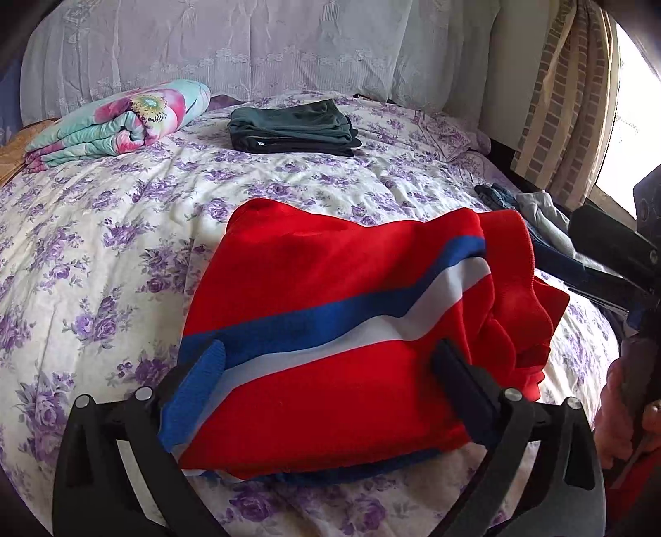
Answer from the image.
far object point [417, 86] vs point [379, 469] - Point [417, 86]
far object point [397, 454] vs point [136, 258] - Point [136, 258]
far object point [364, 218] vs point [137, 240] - Point [364, 218]
